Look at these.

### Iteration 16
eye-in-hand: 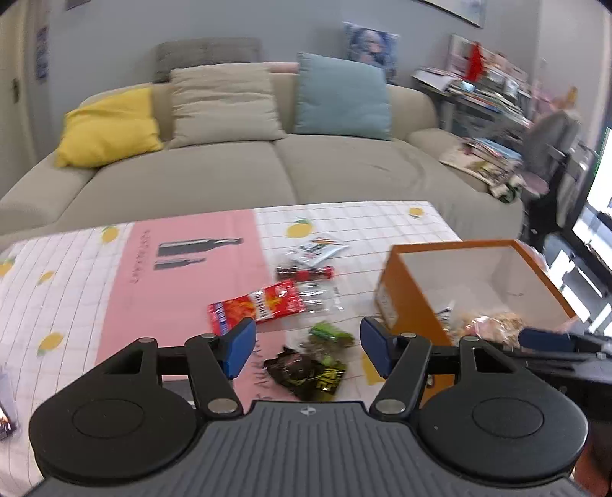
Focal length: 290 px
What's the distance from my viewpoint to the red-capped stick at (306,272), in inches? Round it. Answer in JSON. {"answer_in": 18}

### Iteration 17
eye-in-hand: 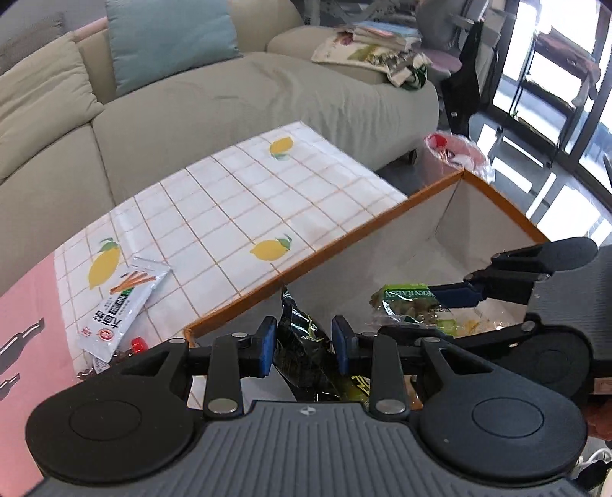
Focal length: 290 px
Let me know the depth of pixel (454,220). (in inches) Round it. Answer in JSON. {"answer_in": 12}

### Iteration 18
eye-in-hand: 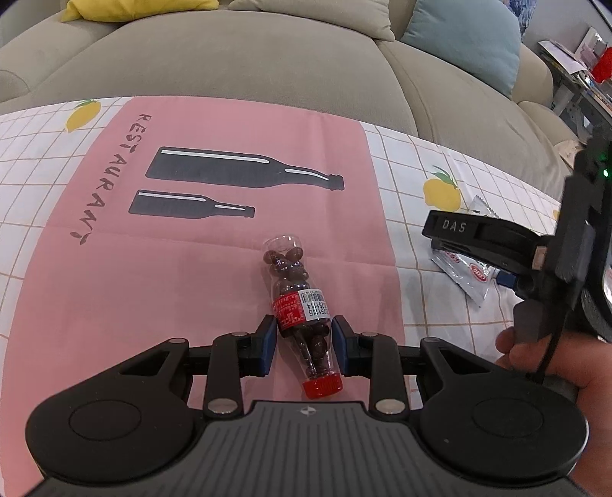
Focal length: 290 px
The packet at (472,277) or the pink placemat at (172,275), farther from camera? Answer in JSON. {"answer": "packet"}
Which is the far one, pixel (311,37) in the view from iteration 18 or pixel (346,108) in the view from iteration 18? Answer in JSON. {"answer": "pixel (311,37) in the view from iteration 18"}
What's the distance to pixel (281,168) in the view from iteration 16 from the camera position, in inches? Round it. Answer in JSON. {"answer_in": 34}
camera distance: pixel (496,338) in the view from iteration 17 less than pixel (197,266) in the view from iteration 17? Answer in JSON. {"answer": true}
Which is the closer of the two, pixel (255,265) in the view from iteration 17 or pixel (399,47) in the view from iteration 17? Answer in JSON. {"answer": "pixel (255,265) in the view from iteration 17"}
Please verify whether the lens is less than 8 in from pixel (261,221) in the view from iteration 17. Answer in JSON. {"answer": false}
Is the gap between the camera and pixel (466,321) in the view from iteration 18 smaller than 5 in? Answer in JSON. {"answer": false}
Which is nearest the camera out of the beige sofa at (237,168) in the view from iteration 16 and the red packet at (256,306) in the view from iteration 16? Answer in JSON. {"answer": "red packet"}
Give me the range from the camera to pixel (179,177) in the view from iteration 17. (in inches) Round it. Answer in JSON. {"answer_in": 16}
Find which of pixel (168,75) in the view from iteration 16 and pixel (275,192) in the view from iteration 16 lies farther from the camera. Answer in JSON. {"answer": "pixel (168,75) in the view from iteration 16"}
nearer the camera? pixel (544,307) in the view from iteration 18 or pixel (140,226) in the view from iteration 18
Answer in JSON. {"answer": "pixel (544,307) in the view from iteration 18"}
